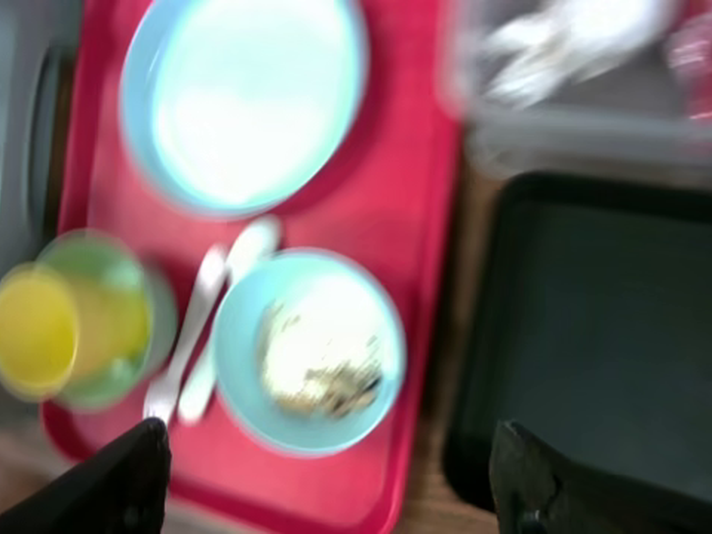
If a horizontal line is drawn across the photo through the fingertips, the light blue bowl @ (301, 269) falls above it.
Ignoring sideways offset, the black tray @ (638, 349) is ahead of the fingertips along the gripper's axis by 153 millimetres.
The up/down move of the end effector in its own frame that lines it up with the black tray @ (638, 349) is 82 millimetres down.
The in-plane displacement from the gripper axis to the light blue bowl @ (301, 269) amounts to 18 millimetres to the left and 51 millimetres down.
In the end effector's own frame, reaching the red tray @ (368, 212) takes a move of 24 millimetres to the right, 29 millimetres down and 232 millimetres forward.
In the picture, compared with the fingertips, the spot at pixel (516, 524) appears lower.
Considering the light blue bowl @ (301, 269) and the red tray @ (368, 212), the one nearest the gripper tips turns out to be the light blue bowl.
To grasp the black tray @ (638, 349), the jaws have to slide right.
